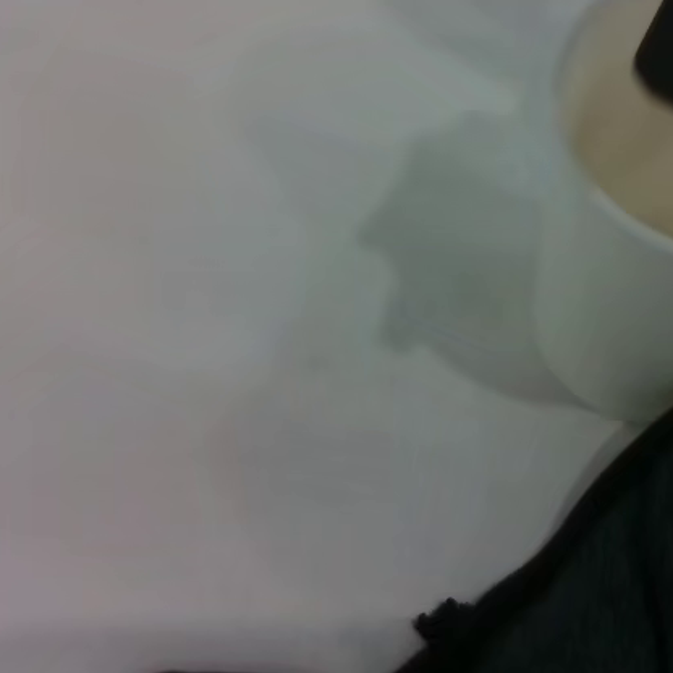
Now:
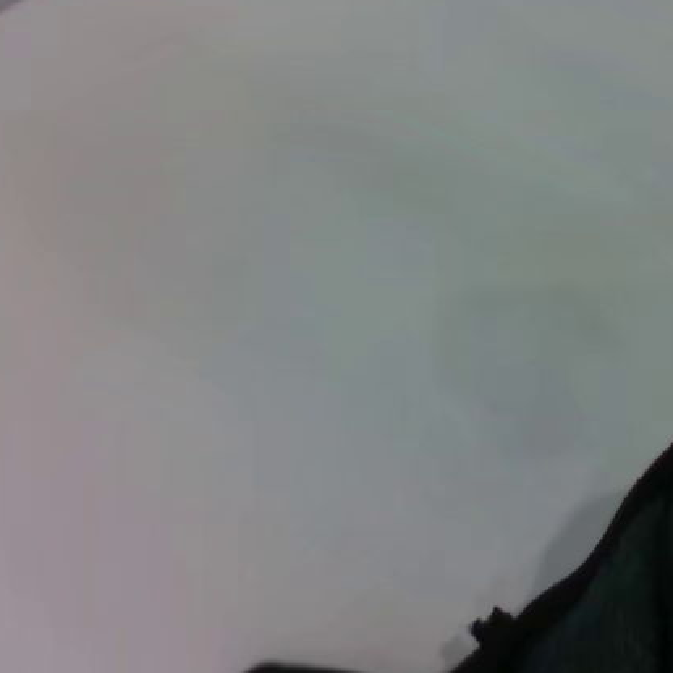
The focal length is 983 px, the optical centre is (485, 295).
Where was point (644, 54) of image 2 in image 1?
[273, 56]
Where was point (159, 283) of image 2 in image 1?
out of view
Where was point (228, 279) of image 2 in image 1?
out of view
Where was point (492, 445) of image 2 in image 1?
out of view
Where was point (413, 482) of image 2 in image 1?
out of view
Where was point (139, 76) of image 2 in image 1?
out of view
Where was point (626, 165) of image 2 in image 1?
[261, 278]
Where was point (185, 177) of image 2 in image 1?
out of view
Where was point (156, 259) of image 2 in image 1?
out of view
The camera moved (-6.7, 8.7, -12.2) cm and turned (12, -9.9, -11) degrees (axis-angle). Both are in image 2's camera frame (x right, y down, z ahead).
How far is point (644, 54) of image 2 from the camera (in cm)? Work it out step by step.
Same point in image 1: (273, 56)
Lens distortion: small
Without the rotation = (273, 56) rotated by (-12, 9.9, 11) degrees = (477, 250)
Shift in y = 250 - 54 = 196 px
Pixels from centre = 250 - 295 = -45 px
Depth = (focal length * move down - pixels from centre * move ahead) / shift = (983 * 8.7 - (-45) * (-12.2)) / 196 = (8552.1 - 549) / 196 = 8003.1 / 196 = 40.8 cm
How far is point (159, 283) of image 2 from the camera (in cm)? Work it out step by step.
Same point in image 1: out of view, so can't triangulate
Estimated depth ≈ 30.1 cm
